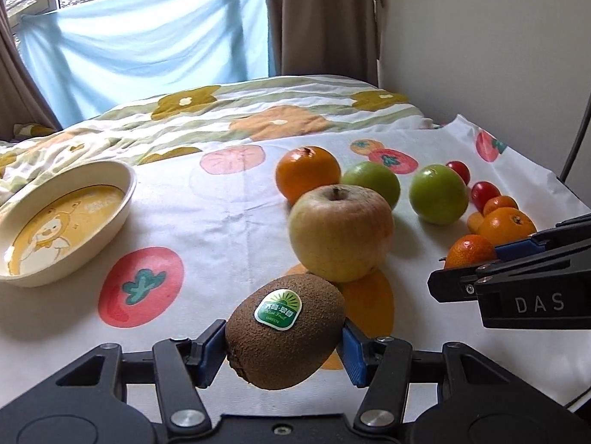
<question>check: width of the brown kiwi < 10cm? Write 1 for yes and 0 for no.</question>
<answer>1</answer>
<question>Quick one: is the yellowish apple under 3cm wide? Write 1 for yes and 0 for no.</question>
<answer>0</answer>
<question>What distance separates the fruit-print cloth located at <203, 237> from the camera? Answer in cm. Digits only.</question>
<answer>27.1</answer>
<question>the depth at the flowered quilt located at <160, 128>? Answer in cm. Digits only.</question>
<answer>94.4</answer>
<question>How far is it from the fruit-print cloth located at <203, 237> over to the flowered quilt located at <160, 128>? Answer in cm. Digits only.</question>
<answer>84.8</answer>
<question>How far is the brown kiwi located at <275, 359> from the yellowish apple located at <339, 227>? Answer in cm. Digits only.</question>
<answer>9.6</answer>
